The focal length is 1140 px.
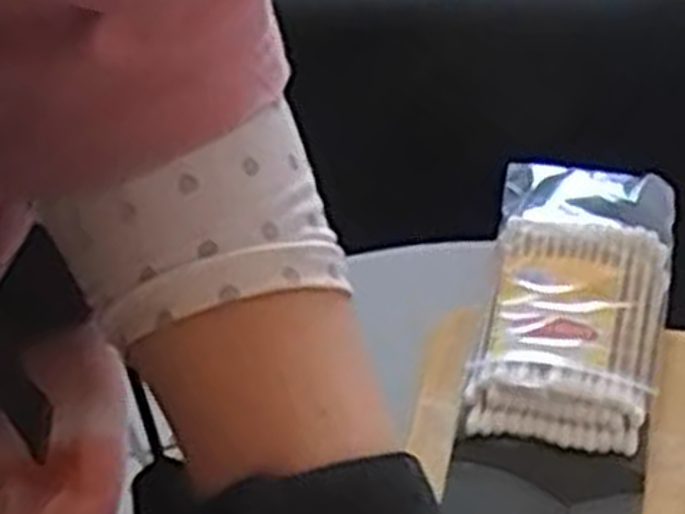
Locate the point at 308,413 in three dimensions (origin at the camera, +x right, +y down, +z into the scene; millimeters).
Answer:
(-8, 38, 278)

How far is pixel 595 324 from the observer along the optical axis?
0.382 meters

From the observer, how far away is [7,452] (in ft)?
1.580

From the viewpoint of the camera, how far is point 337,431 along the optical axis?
27.9cm

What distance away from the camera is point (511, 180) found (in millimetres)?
436

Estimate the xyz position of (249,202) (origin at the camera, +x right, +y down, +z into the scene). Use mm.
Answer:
(-24, -14, 294)

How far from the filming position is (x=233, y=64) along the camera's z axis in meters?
0.303

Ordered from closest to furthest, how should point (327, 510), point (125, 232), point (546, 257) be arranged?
point (327, 510), point (125, 232), point (546, 257)

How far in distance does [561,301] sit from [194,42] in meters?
0.159

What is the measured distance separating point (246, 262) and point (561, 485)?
0.461 feet

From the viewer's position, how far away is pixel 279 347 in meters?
0.283

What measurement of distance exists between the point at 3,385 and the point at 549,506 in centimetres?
20.5

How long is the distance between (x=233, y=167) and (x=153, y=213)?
0.92 inches

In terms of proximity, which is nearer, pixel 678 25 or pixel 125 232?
pixel 125 232

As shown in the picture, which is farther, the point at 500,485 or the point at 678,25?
the point at 678,25

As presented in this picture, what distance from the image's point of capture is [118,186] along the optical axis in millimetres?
298

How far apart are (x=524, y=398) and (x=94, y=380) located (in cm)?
21.6

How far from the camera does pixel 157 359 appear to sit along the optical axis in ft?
0.948

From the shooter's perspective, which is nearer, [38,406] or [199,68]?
[199,68]

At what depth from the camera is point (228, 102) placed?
0.987ft

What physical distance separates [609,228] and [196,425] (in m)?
0.184

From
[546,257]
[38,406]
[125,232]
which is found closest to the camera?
[125,232]

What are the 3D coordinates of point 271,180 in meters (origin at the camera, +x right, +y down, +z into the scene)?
(-0.019, -0.020, 0.301)
